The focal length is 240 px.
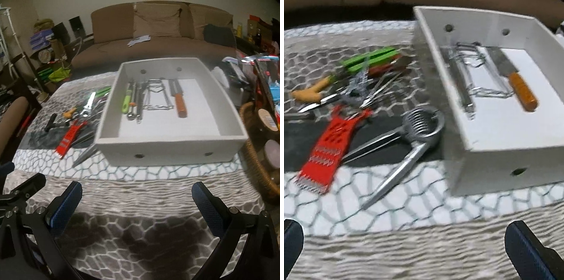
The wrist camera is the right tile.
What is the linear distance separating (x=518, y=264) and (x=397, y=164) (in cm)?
25.6

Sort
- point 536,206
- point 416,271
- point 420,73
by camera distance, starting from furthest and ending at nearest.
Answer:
1. point 420,73
2. point 536,206
3. point 416,271

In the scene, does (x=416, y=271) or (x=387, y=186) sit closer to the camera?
(x=416, y=271)

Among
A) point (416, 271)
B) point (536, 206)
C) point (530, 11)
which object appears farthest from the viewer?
point (530, 11)

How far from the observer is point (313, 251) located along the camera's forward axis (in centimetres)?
24.1

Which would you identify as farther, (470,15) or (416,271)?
(470,15)

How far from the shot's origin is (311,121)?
36.5 centimetres

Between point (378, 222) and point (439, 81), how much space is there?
0.20 metres

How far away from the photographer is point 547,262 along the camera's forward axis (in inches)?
2.90

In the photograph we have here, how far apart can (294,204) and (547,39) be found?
604mm

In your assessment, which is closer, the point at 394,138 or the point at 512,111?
the point at 394,138

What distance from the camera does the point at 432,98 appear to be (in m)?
0.39

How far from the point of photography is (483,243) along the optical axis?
0.903ft

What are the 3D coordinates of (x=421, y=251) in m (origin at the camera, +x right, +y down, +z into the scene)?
(-0.001, 0.130, 0.261)

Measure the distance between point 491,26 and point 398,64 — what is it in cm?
26.9

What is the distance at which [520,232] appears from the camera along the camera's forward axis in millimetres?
96

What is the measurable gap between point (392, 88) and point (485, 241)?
30.5 cm

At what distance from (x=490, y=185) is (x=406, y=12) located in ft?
3.29

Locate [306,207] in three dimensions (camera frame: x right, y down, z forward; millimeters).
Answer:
(-150, 85, 274)

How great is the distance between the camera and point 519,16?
51.2cm

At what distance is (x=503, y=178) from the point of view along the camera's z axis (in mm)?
293

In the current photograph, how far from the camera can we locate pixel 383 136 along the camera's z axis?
33.2cm

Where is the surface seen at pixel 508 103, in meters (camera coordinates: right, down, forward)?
(0.164, -0.070, 0.445)
